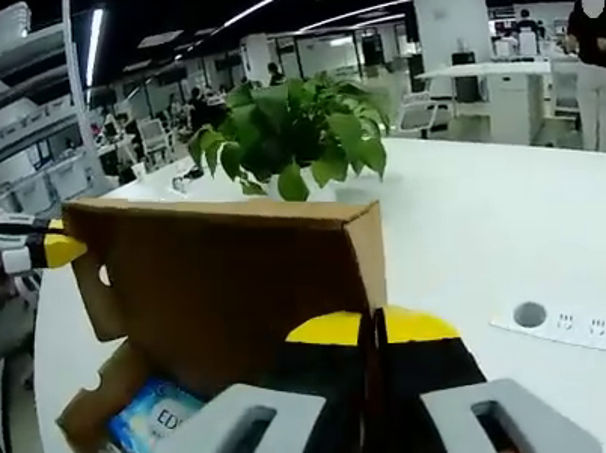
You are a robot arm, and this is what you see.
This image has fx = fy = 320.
What's the camera depth reading for the power strip @ <603, 333>?
21.3 cm
Is the spot at pixel <528, 286> more distant from the camera than 20 cm? Answer yes or no.
yes
Tell which is farther away: the spot at pixel <582, 66> or the spot at pixel <460, 375>.
the spot at pixel <582, 66>
Of the spot at pixel <445, 190> and the spot at pixel <517, 136>, which one is farther from the camera?
the spot at pixel <517, 136>
I'm trying to tell which is farther from the camera, the spot at pixel <501, 238> or the spot at pixel <459, 149>.
the spot at pixel <459, 149>
